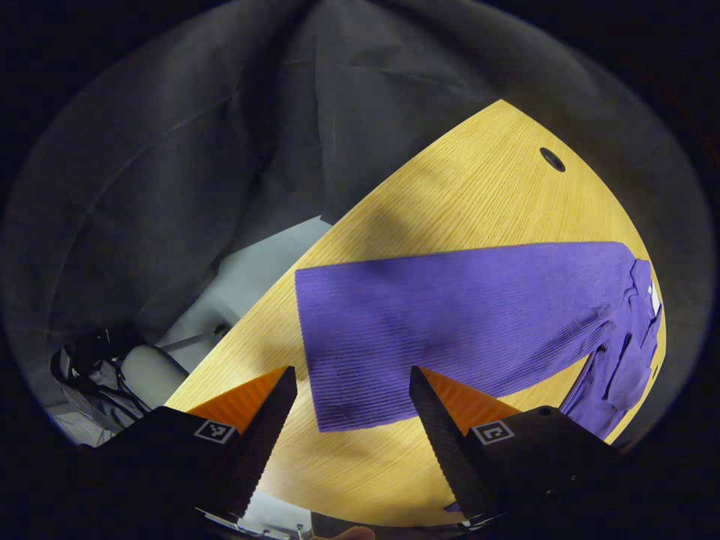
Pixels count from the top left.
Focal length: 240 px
Is it the wooden table at (466,195) or the purple sleeve at (444,326) that's farther from the camera?
(A) the wooden table (B) the purple sleeve
-> (A)
distance camera the spot at pixel (499,245)
(A) 38.9 cm (B) 17.8 cm (C) 57.5 cm (D) 26.3 cm
-> (B)
What is the depth value of the spot at pixel (468,418)?
(A) 11.8 cm (B) 4.7 cm (C) 7.5 cm
-> (C)
The wooden table at (466,195) is how far from the purple sleeve at (444,326)?
(A) 13.0 cm (B) 7.8 cm
-> (A)
Compute the depth of the spot at pixel (152,250) in camera coordinates.
(A) 57.3 cm (B) 23.1 cm (C) 14.7 cm (D) 36.4 cm
-> (D)
